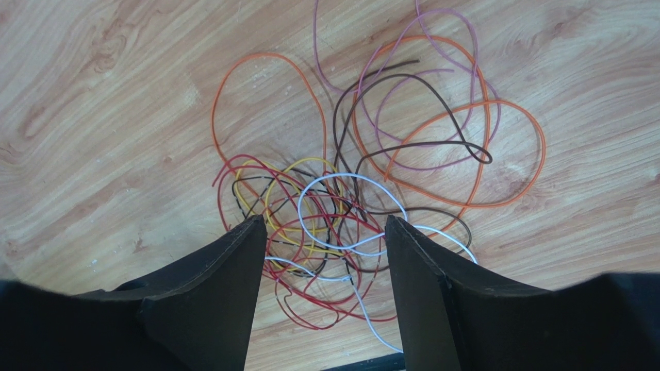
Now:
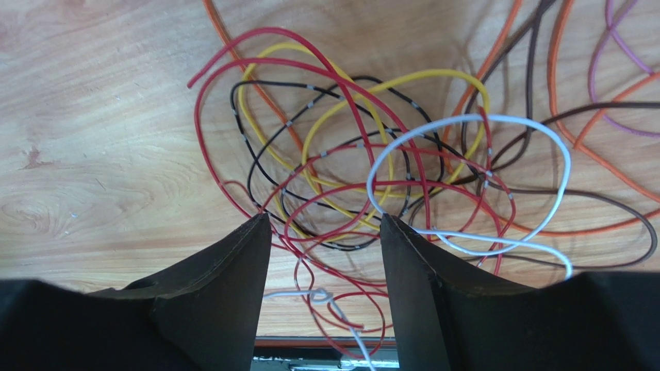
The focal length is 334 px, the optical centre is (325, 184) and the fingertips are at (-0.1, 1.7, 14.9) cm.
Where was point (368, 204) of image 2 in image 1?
[307, 236]
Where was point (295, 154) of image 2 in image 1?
[265, 214]
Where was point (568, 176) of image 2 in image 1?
[398, 200]
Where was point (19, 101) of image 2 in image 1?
[137, 212]
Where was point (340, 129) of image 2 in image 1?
[282, 195]
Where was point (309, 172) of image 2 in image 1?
[272, 222]
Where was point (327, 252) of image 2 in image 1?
[297, 279]
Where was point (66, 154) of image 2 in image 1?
[155, 239]
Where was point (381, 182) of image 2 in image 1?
[306, 217]
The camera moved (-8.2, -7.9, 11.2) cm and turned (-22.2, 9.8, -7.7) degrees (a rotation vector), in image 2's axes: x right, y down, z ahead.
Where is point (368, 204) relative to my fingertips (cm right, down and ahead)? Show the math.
In image 1: (307, 236)
Lens distortion: small
Without the rotation = (307, 236) rotated by (22.2, -9.8, 7.7) degrees = (249, 97)
Disparity in x = 249 − 368 = -119 px
Pixels from centre = 249 − 325 = -76 px
Depth = (focal length × move right − pixels from centre × move ahead) / disparity = (334 × (-8.2) − (-76) × 11.2) / (-119) = (-2738.8 − (-851.2)) / (-119) = -1887.6 / (-119) = 15.9 cm
Right of the camera = (x − centre x) × depth / focal length = (368 − 325) × 15.9 / 334 = 2.0 cm
Down from the camera = (y − centre y) × depth / focal length = (204 − 184) × 15.9 / 334 = 1.0 cm
Offset = (right, down, depth) − fingertips = (2.0, 1.0, 15.9) − (-0.1, 1.7, 14.9) = (2.1, -0.7, 1.0) cm
Would the fingertips close on that exact spot? maybe
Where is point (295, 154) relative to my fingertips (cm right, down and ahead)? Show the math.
In image 1: (265, 214)
Lens distortion: small
Without the rotation = (265, 214) rotated by (22.2, -9.8, 7.7) degrees = (204, 66)
Disparity in x = 204 − 295 = -91 px
Pixels from centre = 204 − 325 = -121 px
Depth = (focal length × move right − pixels from centre × move ahead) / disparity = (334 × (-8.2) − (-121) × 11.2) / (-91) = (-2738.8 − (-1355.2)) / (-91) = -1383.6 / (-91) = 15.2 cm
Right of the camera = (x − centre x) × depth / focal length = (295 − 325) × 15.2 / 334 = -1.4 cm
Down from the camera = (y − centre y) × depth / focal length = (154 − 184) × 15.2 / 334 = -1.4 cm
Offset = (right, down, depth) − fingertips = (-1.4, -1.4, 15.2) − (-0.1, 1.7, 14.9) = (-1.3, -3.1, 0.3) cm
Would the fingertips close on that exact spot? no
